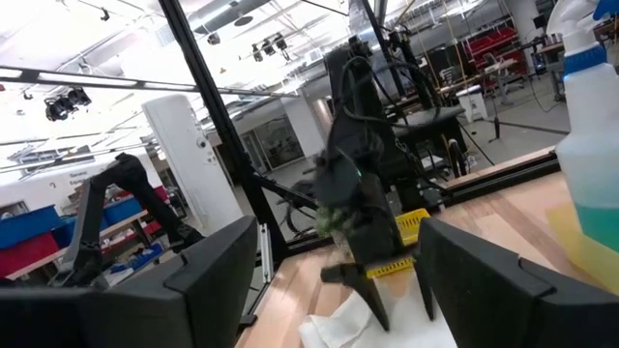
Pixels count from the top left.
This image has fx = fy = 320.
Operator: How far is the white bottle at (587, 150) from my fingertips? Tell me briefly.
Robot: Approximately 0.353 m.
